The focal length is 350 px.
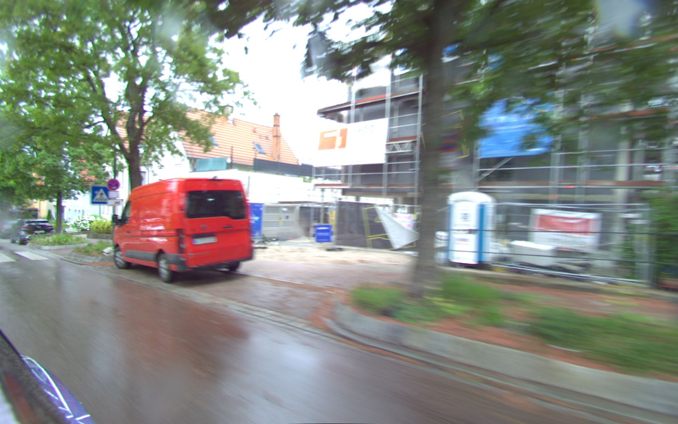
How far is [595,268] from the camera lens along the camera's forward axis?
9.78 metres

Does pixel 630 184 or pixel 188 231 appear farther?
pixel 630 184

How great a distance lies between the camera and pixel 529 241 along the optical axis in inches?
415

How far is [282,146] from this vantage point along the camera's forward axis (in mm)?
34567

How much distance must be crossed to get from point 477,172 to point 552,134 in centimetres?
539

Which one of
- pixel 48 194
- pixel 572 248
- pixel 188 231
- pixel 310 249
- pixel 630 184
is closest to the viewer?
pixel 188 231

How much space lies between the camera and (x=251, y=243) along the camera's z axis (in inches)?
355

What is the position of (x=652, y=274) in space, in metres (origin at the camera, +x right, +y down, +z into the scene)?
(8.33, 1.60, 9.20)

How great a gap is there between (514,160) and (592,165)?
34.9 feet

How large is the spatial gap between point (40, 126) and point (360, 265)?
11.8 m

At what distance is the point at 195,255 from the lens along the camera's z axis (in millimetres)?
7915

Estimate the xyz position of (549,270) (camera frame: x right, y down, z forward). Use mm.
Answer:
(5970, 1605, 9755)

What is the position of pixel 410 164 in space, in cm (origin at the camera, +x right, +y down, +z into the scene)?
(357, -210, 1639)

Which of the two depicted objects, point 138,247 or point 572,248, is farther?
point 572,248

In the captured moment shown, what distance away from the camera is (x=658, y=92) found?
4932 millimetres

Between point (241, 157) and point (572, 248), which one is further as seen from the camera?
point (241, 157)

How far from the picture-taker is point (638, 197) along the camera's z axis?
11.8m

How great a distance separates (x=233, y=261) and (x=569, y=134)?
7.84 metres

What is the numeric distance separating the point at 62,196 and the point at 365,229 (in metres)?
19.6

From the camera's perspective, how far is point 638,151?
11.8m

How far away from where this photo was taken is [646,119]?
5751 millimetres

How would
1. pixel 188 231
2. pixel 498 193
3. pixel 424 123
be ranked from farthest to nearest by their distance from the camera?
pixel 498 193 → pixel 188 231 → pixel 424 123

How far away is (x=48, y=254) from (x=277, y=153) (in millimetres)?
18759
